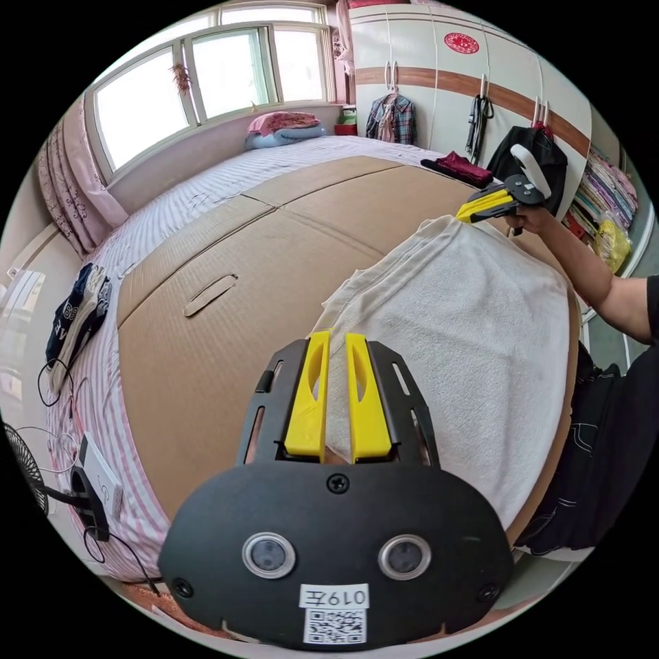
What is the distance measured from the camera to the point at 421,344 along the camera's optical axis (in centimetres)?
27.1

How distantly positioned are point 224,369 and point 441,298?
0.393 metres

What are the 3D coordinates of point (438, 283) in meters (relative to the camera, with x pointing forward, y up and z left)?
(0.331, 0.095, -0.203)

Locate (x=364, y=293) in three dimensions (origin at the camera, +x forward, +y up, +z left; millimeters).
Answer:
(310, 66, -51)

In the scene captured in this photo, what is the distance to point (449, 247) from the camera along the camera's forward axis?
0.386 m

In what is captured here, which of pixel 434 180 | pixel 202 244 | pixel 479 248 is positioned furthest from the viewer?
pixel 434 180

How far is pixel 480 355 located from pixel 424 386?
0.375 ft

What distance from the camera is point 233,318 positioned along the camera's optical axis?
33.5 centimetres

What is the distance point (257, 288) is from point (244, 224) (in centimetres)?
32.3

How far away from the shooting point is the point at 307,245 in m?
0.423

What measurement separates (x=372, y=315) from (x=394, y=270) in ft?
0.396

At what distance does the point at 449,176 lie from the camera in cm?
75.4

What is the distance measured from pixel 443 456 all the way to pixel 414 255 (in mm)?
365

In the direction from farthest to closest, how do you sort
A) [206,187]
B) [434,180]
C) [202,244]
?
[206,187] → [434,180] → [202,244]

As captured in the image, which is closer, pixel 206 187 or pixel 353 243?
pixel 353 243

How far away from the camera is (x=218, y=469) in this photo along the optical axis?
207mm

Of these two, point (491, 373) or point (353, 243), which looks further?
point (353, 243)

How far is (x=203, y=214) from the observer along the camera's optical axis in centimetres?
62.6

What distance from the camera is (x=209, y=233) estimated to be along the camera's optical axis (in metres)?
0.520

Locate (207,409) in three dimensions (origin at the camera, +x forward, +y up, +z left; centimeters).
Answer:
(25.3, -11.9, 19.7)

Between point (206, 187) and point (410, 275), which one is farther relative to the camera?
point (206, 187)

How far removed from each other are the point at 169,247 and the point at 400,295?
0.800 meters

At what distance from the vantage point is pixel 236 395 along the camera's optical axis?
0.263 metres
